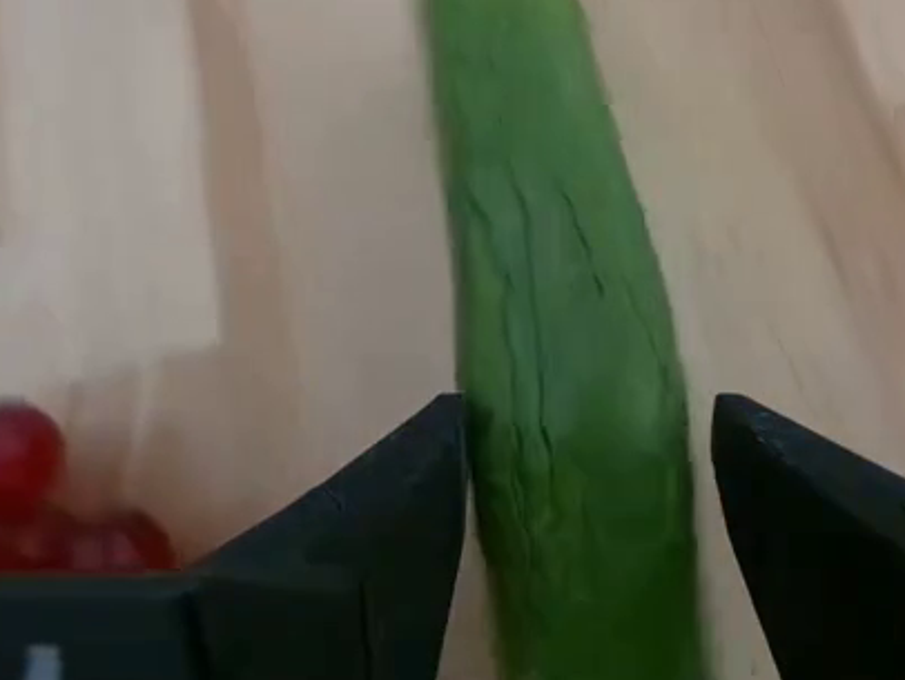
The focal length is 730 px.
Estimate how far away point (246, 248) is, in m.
0.149
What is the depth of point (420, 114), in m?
0.152
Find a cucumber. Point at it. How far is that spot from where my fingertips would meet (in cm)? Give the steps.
Where the fingertips would meet: pixel (602, 419), depth ~ 10.9 cm
Cucumber: pixel (569, 360), depth ~ 11.0 cm
Ahead = object depth - fingertip depth = 11.0 - 10.9 = 0.1 cm
Right of the fingertips ~ -0.5 cm
Down from the fingertips ~ -0.9 cm
Total distance = sqrt(ahead**2 + right**2 + down**2) = sqrt(0.1**2 + (-0.5)**2 + (-0.9)**2) = 1.0 cm
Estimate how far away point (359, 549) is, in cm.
6.1
